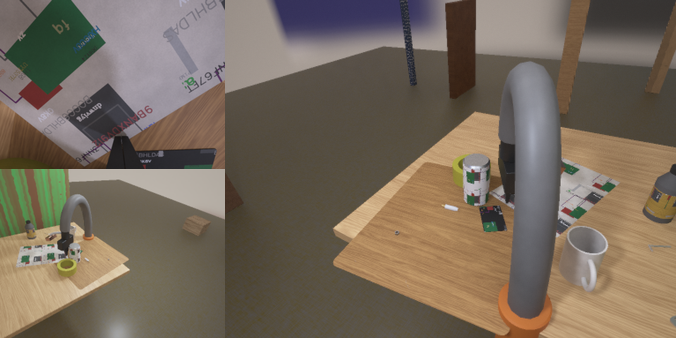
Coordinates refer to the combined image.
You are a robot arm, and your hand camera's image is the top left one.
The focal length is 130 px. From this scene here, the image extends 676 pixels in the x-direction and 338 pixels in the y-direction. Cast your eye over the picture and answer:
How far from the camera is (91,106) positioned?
0.387 ft

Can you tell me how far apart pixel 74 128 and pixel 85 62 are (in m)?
0.065

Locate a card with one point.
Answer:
[178,159]

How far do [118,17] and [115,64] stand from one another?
0.109ft

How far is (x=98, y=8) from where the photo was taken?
9.0 cm

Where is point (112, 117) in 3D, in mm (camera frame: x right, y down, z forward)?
(0, 31, 122)

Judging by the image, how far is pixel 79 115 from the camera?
12.2 centimetres

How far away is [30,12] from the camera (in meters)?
0.091

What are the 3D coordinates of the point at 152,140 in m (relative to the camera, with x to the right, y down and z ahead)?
(0.040, 0.056, 0.131)

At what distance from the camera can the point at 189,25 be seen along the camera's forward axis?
9.3 cm

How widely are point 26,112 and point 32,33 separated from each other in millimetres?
71

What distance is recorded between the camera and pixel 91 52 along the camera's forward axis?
10.1 cm

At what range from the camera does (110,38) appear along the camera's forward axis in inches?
3.81

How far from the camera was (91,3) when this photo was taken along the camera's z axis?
3.50 inches

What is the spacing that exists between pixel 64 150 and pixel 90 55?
0.338 ft
